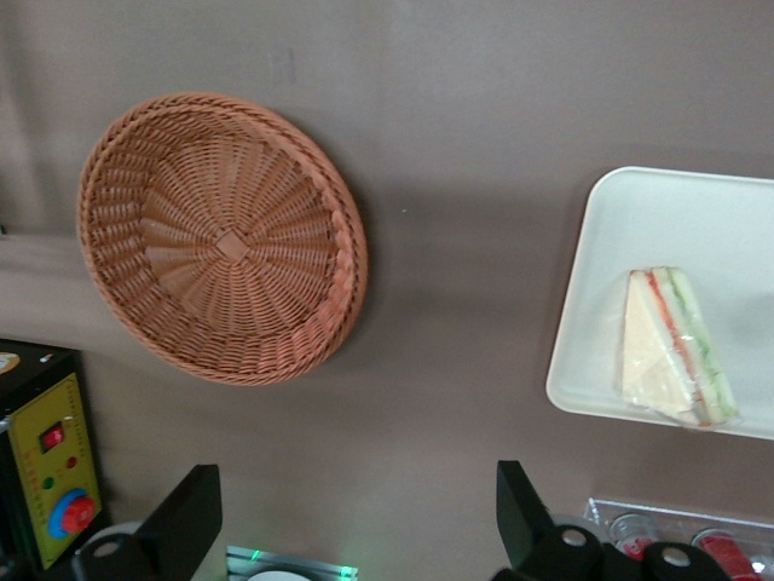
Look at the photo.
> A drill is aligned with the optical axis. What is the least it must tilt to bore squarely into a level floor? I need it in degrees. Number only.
23
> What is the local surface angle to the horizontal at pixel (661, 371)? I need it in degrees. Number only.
71
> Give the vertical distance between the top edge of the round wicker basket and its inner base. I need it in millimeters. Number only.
51
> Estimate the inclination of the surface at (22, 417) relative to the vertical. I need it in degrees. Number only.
1
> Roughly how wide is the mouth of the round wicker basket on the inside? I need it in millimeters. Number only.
277
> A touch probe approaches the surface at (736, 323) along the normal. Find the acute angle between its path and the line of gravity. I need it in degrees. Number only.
1
